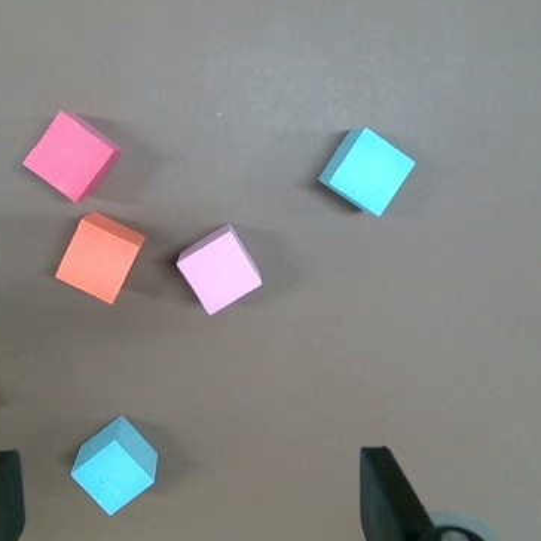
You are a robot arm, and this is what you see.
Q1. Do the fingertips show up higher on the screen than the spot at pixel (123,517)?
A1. yes

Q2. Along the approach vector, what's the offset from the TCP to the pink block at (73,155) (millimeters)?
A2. 369

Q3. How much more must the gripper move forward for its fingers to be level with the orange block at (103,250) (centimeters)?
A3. 37.8

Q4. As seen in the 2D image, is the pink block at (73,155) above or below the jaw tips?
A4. above

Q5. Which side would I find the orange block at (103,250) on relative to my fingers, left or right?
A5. left

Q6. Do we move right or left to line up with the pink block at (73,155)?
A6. left

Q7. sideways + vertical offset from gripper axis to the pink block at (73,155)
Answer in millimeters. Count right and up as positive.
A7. -128, 100

